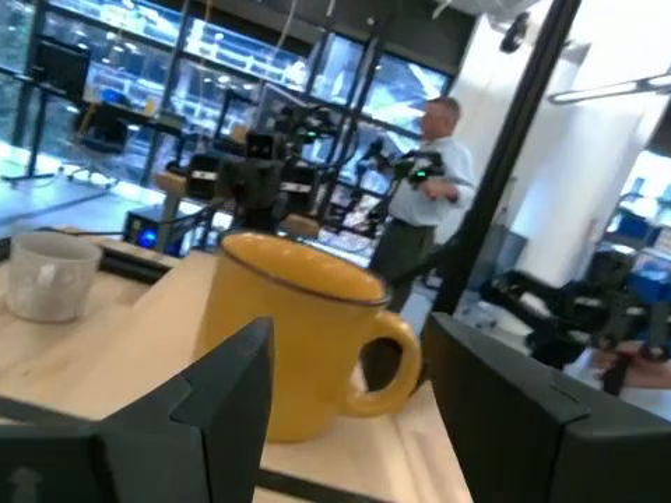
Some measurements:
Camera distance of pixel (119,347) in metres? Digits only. 0.29
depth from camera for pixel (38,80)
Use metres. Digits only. 3.19
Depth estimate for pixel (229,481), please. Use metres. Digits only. 0.07
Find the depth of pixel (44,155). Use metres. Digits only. 3.58
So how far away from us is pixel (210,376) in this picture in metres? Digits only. 0.07
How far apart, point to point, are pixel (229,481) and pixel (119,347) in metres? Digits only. 0.26
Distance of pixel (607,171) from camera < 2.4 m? no
